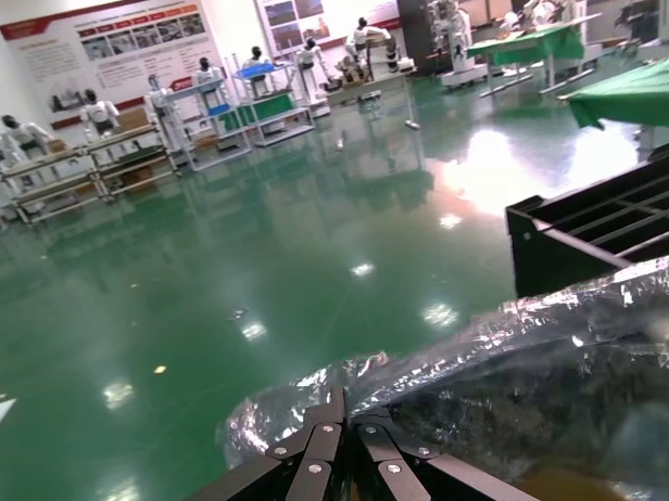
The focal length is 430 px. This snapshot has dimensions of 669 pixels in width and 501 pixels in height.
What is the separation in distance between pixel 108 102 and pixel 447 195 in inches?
220.32

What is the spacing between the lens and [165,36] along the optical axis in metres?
6.422

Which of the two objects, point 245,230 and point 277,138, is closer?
point 245,230

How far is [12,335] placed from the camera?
281.1cm

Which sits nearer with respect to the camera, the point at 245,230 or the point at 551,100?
the point at 245,230

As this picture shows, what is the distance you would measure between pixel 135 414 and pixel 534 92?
5.116 m

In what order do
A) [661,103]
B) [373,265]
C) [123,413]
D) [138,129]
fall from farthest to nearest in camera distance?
1. [138,129]
2. [373,265]
3. [123,413]
4. [661,103]

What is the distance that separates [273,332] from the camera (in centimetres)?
209.0

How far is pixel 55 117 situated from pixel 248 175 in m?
3.614

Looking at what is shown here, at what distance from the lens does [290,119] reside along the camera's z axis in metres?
6.875

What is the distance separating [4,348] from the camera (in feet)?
8.787

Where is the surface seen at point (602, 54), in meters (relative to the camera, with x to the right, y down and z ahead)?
(3.532, -2.585, 5.573)

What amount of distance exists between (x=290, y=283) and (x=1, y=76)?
6.211 m

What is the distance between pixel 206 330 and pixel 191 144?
4.980m

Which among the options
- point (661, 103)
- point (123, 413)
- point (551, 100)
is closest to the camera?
point (661, 103)

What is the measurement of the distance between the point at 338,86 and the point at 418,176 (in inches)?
79.83

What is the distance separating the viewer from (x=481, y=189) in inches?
116.28

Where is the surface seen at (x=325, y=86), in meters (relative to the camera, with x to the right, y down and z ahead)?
(-0.107, -1.911, 4.922)

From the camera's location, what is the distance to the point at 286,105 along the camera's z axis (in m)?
6.537

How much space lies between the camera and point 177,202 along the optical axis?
475.1 centimetres

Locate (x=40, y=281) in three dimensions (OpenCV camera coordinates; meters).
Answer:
(-2.521, 0.267, 3.598)

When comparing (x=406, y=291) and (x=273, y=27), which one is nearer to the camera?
(x=406, y=291)

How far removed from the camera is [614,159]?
9.286ft
